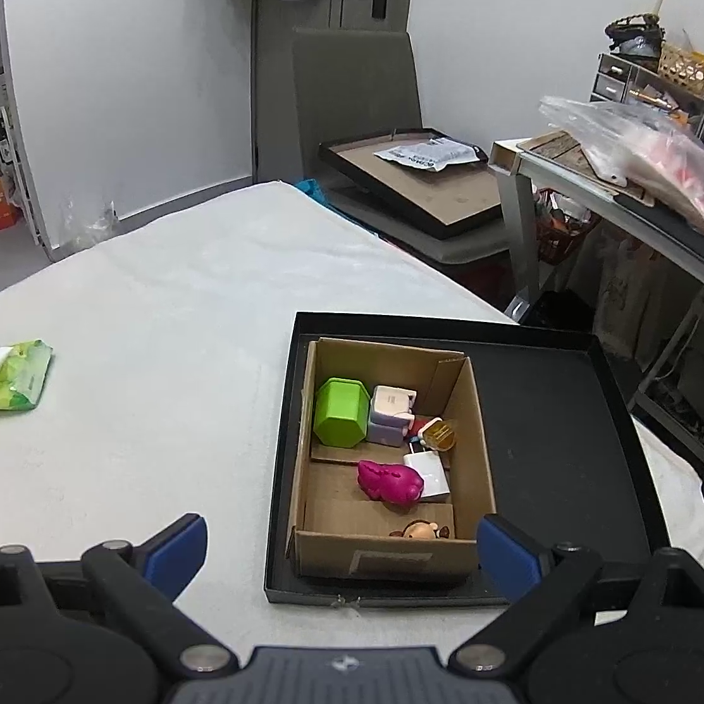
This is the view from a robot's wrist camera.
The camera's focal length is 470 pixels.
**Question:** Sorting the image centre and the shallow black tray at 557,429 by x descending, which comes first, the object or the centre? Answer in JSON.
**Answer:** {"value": "the object"}

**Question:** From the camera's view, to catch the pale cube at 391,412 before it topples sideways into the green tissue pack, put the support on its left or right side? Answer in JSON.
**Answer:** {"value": "left"}

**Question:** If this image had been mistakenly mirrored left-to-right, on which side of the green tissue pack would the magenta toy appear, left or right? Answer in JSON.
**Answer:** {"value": "left"}

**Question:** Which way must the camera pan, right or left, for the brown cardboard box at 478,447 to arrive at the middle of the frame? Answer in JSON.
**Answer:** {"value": "right"}

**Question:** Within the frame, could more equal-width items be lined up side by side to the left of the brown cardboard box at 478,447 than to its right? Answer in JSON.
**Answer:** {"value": "yes"}

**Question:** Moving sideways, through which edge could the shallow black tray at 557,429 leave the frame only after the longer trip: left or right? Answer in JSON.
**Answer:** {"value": "left"}

